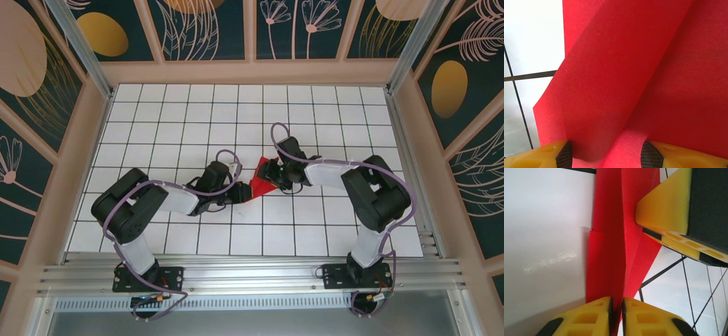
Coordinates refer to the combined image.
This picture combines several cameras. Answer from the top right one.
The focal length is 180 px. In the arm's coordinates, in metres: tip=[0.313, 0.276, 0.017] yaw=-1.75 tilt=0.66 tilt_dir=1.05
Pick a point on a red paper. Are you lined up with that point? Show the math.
Red paper: at (650, 64)
Spot straight below the gripper: (609, 148)
Offset right in the picture ≈ 0.019 m
Offset up in the picture ≈ 0.045 m
Picture right, in the arm's axes = (cos(yaw), sin(yaw)) = (cos(-1.75), sin(-1.75)) = (-0.178, -0.984)
Picture up, in the arm's axes = (-sin(yaw), cos(yaw)) = (0.984, -0.178)
Move = offset right × picture right + offset up × picture up = 0.019 × (-0.178, -0.984) + 0.045 × (0.984, -0.178) = (0.041, -0.027) m
Target = tip + move = (0.313, 0.276) + (0.041, -0.027) = (0.354, 0.249) m
Distance to move = √(0.041² + (-0.027)²) = 0.049 m
Lined up (within 0.02 m)? 0.049 ≥ 0.02, so no
